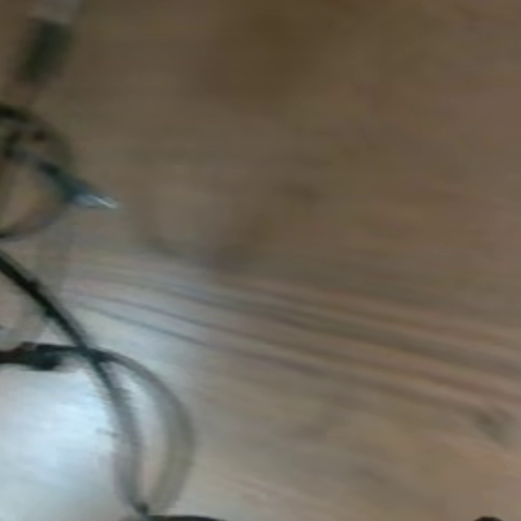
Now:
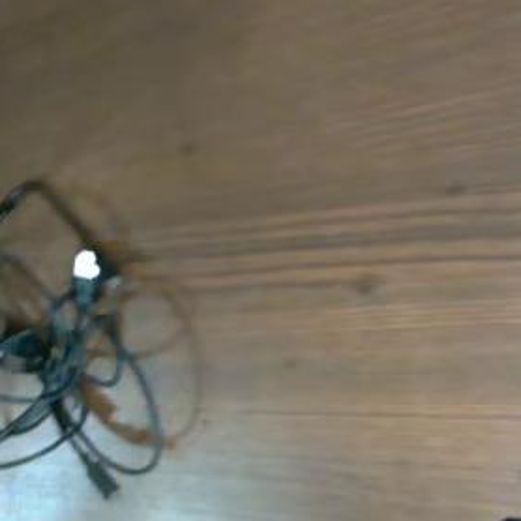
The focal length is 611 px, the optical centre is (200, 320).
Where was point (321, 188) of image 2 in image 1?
[465, 291]
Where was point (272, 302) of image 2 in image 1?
[365, 400]
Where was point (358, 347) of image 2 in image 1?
[461, 482]
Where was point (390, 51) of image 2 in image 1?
out of view
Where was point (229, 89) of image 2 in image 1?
[373, 134]
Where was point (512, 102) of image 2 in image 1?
out of view
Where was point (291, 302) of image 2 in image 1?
[389, 408]
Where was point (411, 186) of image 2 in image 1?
out of view
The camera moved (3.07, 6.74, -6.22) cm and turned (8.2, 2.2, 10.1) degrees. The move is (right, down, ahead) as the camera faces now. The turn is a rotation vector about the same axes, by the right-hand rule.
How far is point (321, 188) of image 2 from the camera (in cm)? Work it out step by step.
In image 1: (465, 291)
Lens distortion: small
Corrected for the turn = (465, 291) rotated by (-8.2, -2.2, -10.1) degrees = (436, 335)
Parallax in y = 335 - 188 = 147 px
Pixels from centre = 335 - 320 = 15 px
Depth = (focal length × move down - pixels from centre × move ahead) / parallax = (611 × 6.74 - 15 × (-6.22)) / 147 = (4118.14 - (-93.3)) / 147 = 4211.44 / 147 = 28.6 cm
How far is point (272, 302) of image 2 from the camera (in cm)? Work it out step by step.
In image 1: (365, 400)
Lens distortion: small
Corrected for the turn = (365, 400) rotated by (-8.2, -2.2, -10.1) degrees = (363, 460)
Parallax in y = 460 - 302 = 158 px
Pixels from centre = 460 - 320 = 140 px
Depth = (focal length × move down - pixels from centre × move ahead) / parallax = (611 × 6.74 - 140 × (-6.22)) / 158 = (4118.14 - (-870.8)) / 158 = 4988.94 / 158 = 31.6 cm
